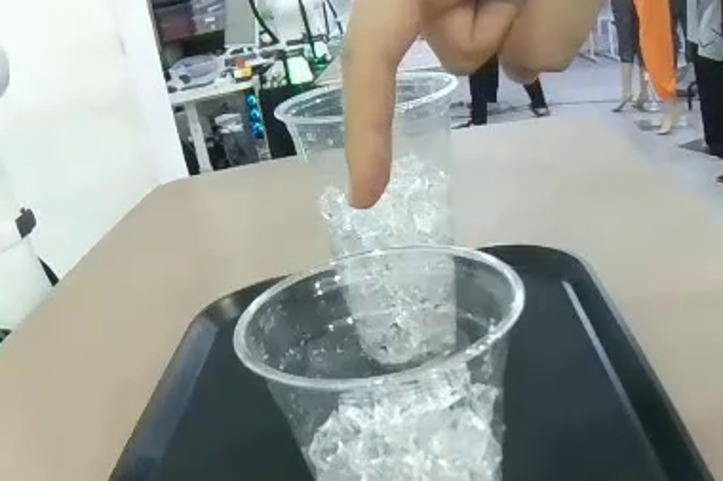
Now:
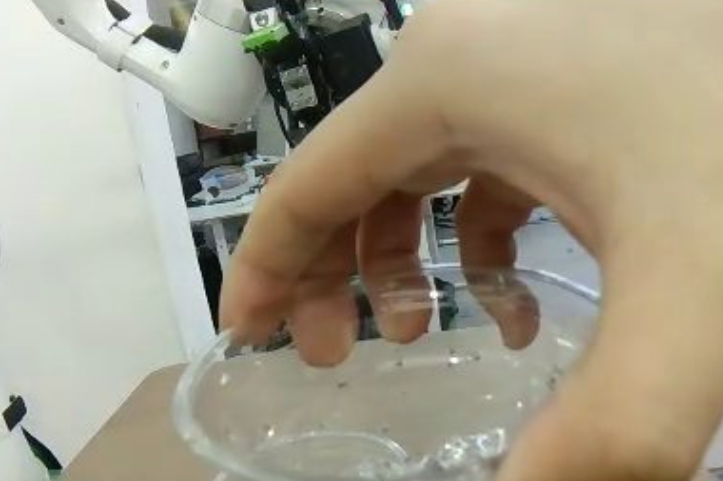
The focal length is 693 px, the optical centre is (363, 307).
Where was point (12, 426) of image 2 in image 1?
[23, 234]
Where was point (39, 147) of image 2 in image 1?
[21, 24]
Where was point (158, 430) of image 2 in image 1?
[173, 218]
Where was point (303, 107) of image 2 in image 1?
out of view
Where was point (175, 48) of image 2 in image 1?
out of view
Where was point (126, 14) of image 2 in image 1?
out of view
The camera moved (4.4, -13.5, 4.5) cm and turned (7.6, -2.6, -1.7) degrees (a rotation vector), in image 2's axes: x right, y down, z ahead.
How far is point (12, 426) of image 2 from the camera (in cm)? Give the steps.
In image 1: (23, 234)
Lens distortion: too large to triangulate
Estimated depth: about 74.2 cm
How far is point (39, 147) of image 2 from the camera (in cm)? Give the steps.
In image 1: (21, 24)
Lens distortion: too large to triangulate
Estimated depth: about 167.3 cm
